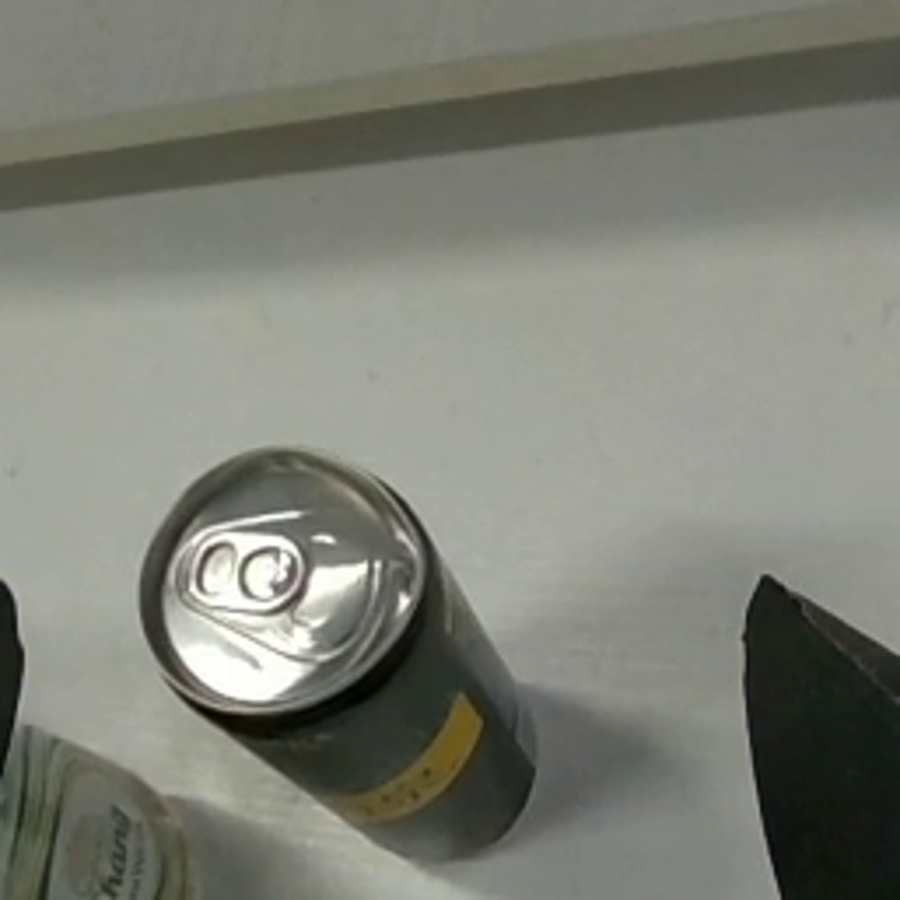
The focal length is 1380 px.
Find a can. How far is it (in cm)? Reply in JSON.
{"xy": [306, 614], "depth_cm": 25.2}
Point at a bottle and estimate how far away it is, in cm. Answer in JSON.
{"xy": [82, 894], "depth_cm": 33.7}
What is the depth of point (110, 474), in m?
0.476
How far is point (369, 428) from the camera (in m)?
0.446
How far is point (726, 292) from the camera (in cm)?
42.0
